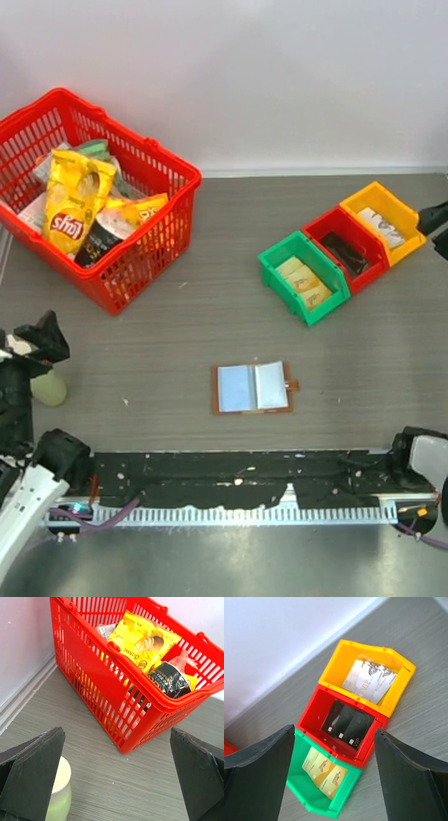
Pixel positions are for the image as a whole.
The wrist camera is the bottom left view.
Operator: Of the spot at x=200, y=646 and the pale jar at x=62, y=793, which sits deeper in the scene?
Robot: the spot at x=200, y=646
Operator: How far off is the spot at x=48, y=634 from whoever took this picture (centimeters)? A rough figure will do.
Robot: 61 centimeters
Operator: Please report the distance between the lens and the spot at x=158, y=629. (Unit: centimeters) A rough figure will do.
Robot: 46 centimeters
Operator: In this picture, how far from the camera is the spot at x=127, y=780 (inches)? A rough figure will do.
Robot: 16 inches
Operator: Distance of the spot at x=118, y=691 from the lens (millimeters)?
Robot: 359 millimeters
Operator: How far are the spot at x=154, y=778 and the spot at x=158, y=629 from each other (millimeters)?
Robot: 368 millimeters
